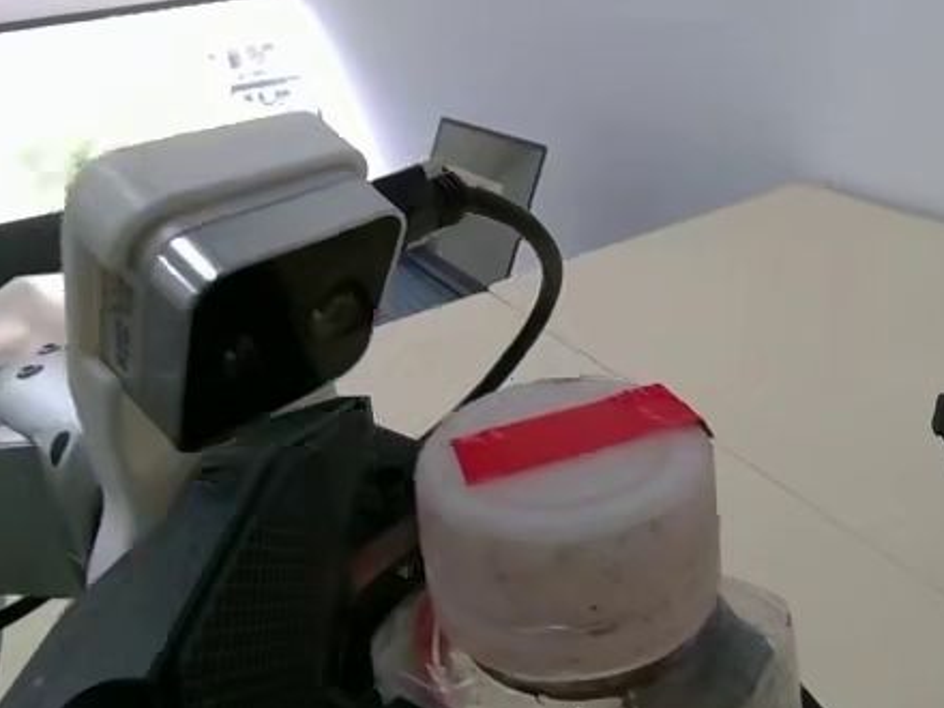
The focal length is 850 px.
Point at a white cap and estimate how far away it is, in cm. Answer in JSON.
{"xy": [571, 569], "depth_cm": 9.3}
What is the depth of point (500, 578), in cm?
9.5
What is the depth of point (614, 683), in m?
0.101
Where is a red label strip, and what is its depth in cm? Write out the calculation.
Location: (552, 438)
Opposite edges: (460, 461), (682, 403)
Apparent size = √((682 - 460)² + (461 - 403)²) = 229 px
Actual size ≈ 2.9 cm
Depth = focal length × actual size / apparent size = 850 × 2.9 / 229 = 10.8 cm
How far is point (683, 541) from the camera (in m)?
0.097
